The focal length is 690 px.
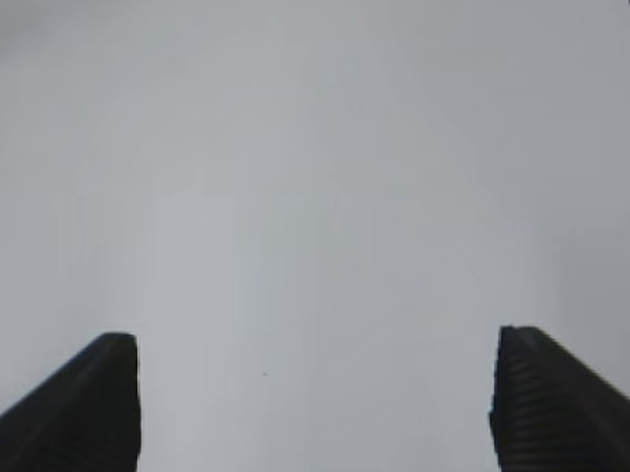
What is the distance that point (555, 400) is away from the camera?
9.5 cm

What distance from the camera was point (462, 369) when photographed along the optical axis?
379 mm

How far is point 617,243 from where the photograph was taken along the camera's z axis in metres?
0.439

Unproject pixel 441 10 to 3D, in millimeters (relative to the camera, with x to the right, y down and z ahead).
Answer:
(103, -183, 565)

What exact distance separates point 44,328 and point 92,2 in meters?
0.277

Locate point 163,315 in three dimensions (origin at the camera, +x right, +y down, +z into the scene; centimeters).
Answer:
(-8.3, 4.3, 38.2)

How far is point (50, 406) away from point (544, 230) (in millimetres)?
393

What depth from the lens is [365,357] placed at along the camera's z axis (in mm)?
378

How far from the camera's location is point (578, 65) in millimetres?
539

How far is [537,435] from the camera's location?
101 millimetres

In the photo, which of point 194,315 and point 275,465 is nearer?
point 275,465

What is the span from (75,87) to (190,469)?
0.276 metres

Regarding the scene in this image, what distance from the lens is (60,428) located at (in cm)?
8.8

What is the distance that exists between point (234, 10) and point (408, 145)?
183mm

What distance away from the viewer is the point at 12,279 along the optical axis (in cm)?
38.8

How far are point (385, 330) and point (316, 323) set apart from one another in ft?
0.129

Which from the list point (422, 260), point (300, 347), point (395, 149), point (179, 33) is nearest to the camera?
point (300, 347)

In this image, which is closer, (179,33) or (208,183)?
(208,183)

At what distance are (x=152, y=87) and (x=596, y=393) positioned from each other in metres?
0.438

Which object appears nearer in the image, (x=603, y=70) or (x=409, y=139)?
(x=409, y=139)

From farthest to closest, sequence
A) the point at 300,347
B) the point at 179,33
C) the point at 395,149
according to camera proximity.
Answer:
the point at 179,33 > the point at 395,149 > the point at 300,347

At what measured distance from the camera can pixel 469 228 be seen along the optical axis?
1.430 feet

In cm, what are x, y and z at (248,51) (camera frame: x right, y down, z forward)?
(-4.9, -13.6, 51.6)
